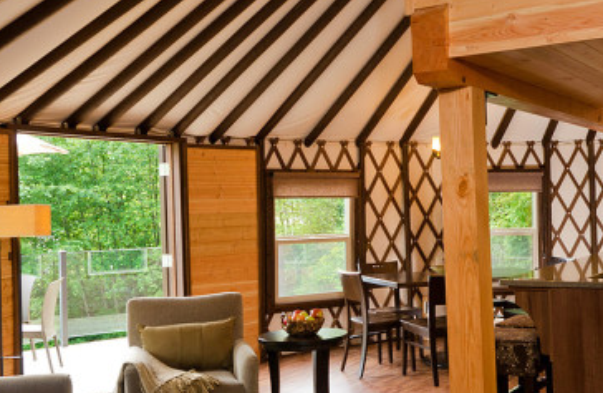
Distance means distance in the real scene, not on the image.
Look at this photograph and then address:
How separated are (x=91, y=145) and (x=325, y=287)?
4.68m

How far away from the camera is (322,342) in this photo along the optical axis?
4.07 metres

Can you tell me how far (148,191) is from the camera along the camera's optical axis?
1095 centimetres

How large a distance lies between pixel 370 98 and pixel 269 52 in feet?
4.62

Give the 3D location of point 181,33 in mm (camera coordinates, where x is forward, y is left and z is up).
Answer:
(4960, 728, 1007)

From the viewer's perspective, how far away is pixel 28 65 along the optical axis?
4785mm

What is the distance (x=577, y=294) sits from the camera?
3205 millimetres

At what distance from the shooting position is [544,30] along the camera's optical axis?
8.57ft

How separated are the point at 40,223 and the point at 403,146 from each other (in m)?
4.08

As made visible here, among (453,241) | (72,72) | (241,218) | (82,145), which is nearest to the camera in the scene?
(453,241)

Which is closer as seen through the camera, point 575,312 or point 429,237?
point 575,312

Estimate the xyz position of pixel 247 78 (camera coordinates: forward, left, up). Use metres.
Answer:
(6.15, 0.40, 0.91)

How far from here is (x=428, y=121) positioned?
25.7 ft

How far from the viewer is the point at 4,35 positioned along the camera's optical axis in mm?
4295

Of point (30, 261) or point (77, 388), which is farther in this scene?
point (30, 261)

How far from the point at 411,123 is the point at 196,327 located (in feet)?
12.9

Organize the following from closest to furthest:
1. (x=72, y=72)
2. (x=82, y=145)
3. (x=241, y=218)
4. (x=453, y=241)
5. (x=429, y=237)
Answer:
(x=453, y=241) < (x=72, y=72) < (x=241, y=218) < (x=429, y=237) < (x=82, y=145)

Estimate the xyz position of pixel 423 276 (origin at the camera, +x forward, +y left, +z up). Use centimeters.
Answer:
(620, -98, -64)

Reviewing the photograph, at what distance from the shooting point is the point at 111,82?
213 inches

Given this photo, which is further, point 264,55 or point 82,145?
point 82,145

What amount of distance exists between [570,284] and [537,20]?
1.18 meters

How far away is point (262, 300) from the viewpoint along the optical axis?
6979 mm

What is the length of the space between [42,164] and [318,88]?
524cm
